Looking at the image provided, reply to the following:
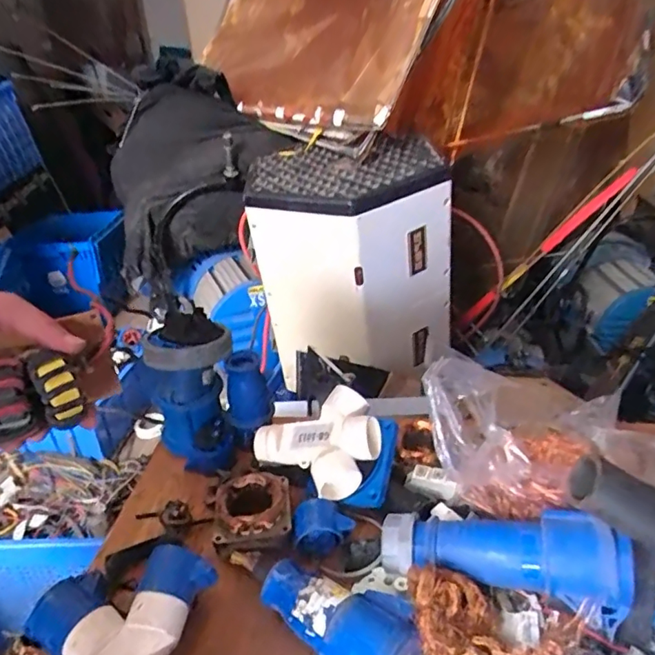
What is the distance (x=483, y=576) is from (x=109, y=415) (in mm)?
1526

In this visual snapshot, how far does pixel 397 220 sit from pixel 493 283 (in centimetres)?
56.4

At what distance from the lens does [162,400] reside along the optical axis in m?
0.68

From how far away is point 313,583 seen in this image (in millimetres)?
462

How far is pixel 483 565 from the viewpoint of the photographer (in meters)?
0.45

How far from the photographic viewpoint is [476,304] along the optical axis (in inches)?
65.86

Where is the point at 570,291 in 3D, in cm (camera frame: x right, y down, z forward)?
(84.6, -12.4, 180.4)

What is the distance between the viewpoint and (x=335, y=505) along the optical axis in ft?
1.83

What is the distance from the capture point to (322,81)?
51.35 inches

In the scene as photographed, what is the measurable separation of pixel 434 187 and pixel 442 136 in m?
0.45

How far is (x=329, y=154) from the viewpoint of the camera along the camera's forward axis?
1.27 m

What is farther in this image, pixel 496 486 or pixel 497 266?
pixel 497 266

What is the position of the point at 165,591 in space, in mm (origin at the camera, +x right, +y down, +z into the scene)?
(-143, 233, 457)

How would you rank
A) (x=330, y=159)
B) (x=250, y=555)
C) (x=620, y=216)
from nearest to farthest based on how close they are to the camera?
1. (x=250, y=555)
2. (x=330, y=159)
3. (x=620, y=216)

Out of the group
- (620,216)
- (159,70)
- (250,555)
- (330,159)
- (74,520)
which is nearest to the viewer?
(250,555)

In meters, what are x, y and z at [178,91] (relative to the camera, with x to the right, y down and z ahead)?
(-0.449, -0.710, 1.558)

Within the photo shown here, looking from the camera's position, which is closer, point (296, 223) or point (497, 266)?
point (296, 223)

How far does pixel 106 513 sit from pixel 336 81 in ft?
4.32

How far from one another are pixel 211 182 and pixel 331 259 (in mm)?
589

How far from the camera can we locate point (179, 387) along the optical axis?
66.8 cm

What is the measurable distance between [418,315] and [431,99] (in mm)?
630

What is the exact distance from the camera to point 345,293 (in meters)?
1.17

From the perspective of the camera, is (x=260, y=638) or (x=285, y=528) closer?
(x=260, y=638)
